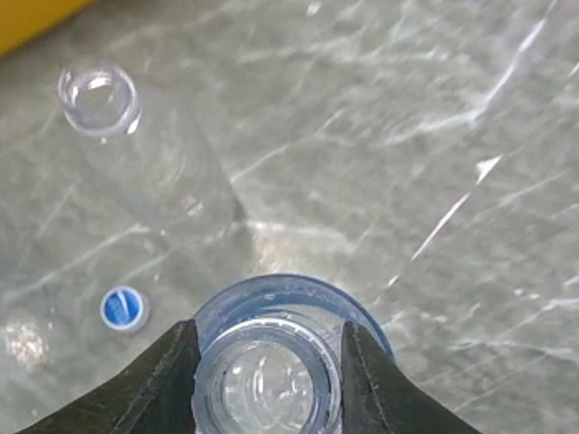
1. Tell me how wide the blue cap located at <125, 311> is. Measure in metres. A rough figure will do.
0.03 m
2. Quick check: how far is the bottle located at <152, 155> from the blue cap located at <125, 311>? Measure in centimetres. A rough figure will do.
17 cm
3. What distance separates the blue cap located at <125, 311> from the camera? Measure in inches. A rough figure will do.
17 in
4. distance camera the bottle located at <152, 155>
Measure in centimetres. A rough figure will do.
30 cm
